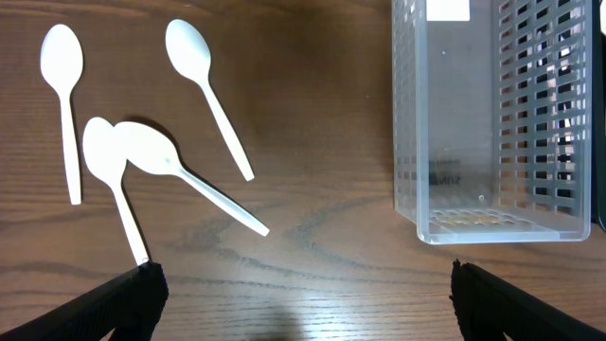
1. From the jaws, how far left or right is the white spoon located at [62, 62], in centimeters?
left by 22.7 centimeters
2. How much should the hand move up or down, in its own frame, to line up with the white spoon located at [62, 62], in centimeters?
up by 3.8 centimeters
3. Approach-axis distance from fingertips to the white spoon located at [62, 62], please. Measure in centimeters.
about 22.8 centimeters
